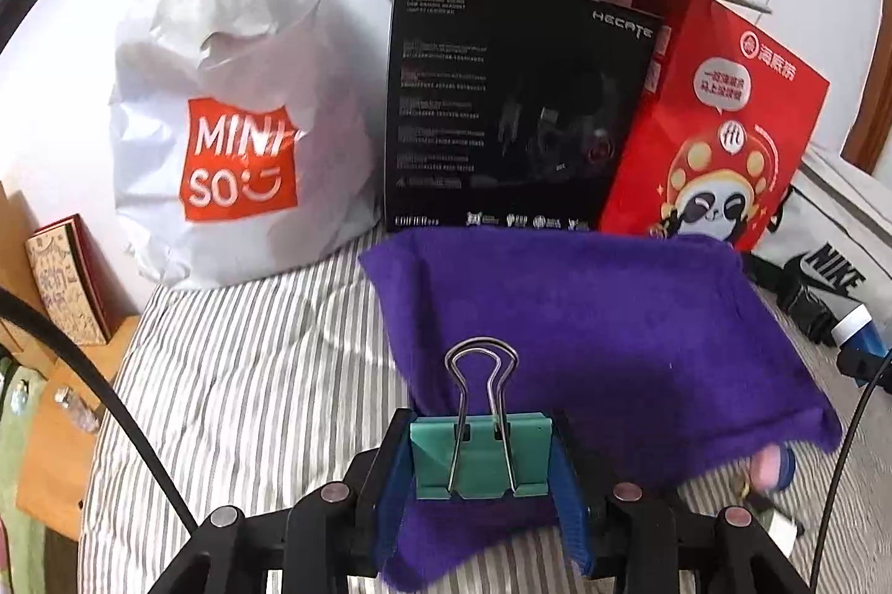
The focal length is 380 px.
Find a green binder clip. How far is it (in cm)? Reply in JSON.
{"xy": [497, 453], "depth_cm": 10.6}
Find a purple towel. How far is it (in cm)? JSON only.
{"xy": [656, 346], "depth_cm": 28.2}
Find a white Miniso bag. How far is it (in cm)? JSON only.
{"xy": [245, 165], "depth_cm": 18.5}
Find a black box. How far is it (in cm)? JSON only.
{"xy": [515, 84], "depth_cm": 24.9}
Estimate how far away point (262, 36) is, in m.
0.126
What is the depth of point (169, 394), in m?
0.200
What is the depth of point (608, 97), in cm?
26.2
